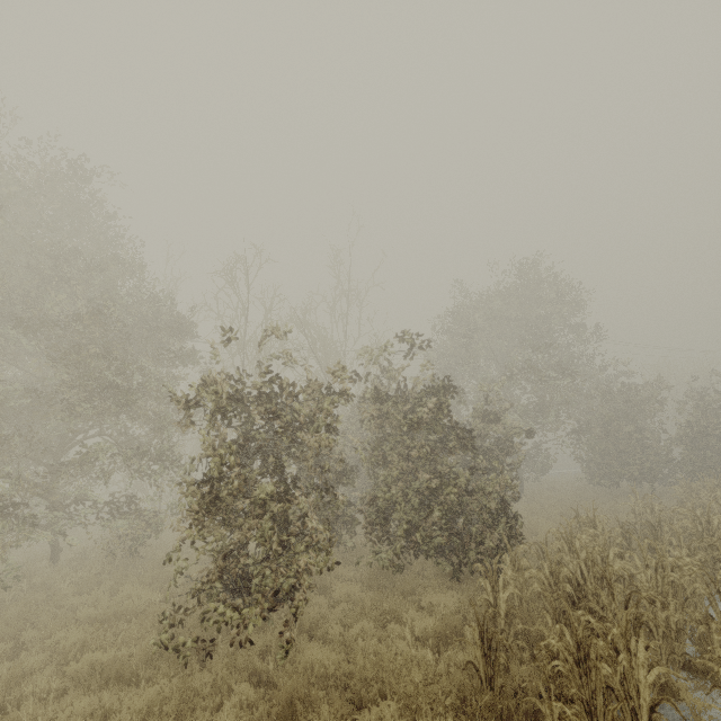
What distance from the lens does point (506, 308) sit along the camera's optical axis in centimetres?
1992

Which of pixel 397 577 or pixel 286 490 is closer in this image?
pixel 286 490

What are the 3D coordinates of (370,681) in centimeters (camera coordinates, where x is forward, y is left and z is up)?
(539, -14, -479)

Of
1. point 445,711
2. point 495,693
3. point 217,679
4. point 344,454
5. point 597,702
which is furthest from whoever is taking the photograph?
point 344,454

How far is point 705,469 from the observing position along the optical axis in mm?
17578

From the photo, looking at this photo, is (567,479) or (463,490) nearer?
(463,490)

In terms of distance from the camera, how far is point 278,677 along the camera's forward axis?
18.4 feet

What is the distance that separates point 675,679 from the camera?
18.3 feet

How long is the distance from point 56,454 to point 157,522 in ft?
14.4

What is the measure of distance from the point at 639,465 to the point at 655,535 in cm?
1088

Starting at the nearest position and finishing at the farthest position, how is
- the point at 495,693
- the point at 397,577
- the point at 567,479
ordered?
1. the point at 495,693
2. the point at 397,577
3. the point at 567,479

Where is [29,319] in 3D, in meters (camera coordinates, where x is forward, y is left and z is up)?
(10.52, 9.64, 1.20)

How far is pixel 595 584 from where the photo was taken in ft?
19.4

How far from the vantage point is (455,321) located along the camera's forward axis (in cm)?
2020

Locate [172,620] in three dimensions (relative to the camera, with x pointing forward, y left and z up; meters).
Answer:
(5.60, 2.91, -4.03)

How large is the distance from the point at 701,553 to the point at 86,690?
38.5ft

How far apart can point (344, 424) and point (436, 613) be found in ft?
33.5

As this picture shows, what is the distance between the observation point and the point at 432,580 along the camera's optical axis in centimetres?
831

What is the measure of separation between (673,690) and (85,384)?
554 inches

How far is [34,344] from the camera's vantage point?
37.3ft

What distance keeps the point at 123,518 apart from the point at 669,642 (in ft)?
46.5

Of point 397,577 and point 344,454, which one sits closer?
point 397,577

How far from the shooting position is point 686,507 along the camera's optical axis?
37.8 ft
